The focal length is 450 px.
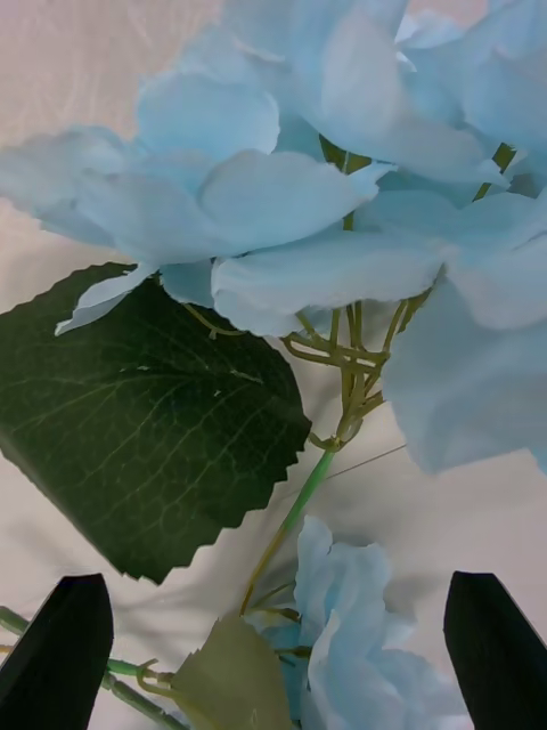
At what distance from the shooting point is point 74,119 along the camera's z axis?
0.376 ft

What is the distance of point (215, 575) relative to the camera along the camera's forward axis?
19.1 cm

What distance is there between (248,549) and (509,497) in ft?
0.342

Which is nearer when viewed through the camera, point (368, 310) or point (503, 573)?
point (368, 310)

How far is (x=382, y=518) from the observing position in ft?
0.575

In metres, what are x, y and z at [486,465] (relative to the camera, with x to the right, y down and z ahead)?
(0.080, 0.036, 0.163)

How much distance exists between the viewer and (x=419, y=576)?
19.0 cm

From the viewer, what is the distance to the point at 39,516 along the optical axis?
17.8 cm

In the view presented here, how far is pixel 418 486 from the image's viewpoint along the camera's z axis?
0.549 ft

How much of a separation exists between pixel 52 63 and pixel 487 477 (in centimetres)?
18.6

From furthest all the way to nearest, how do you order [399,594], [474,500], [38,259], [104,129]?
1. [399,594]
2. [474,500]
3. [38,259]
4. [104,129]

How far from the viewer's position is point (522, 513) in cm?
17.3

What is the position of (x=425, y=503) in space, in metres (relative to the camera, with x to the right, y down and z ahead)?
(0.061, 0.053, 0.171)

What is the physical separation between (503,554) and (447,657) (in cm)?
7.2

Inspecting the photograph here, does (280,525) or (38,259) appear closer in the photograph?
(38,259)

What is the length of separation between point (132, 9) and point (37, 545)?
0.621 ft

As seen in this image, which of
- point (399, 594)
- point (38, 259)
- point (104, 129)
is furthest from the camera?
point (399, 594)

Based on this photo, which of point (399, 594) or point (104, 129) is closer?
point (104, 129)

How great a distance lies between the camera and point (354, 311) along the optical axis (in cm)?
13.4

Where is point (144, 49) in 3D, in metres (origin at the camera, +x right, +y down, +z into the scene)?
(-0.030, -0.077, 0.108)

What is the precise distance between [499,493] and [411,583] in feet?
0.188

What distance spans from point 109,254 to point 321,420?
8.6 centimetres

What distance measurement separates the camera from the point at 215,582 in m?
0.193
